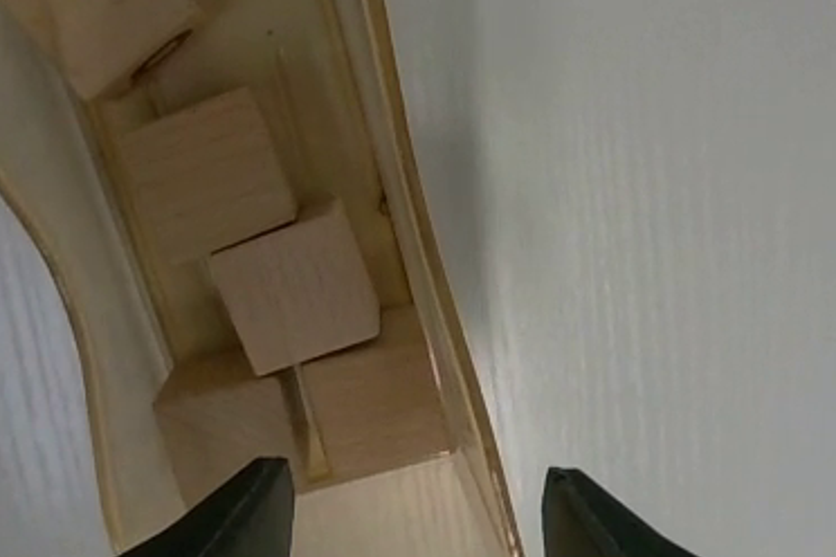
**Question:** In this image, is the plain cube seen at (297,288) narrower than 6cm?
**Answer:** yep

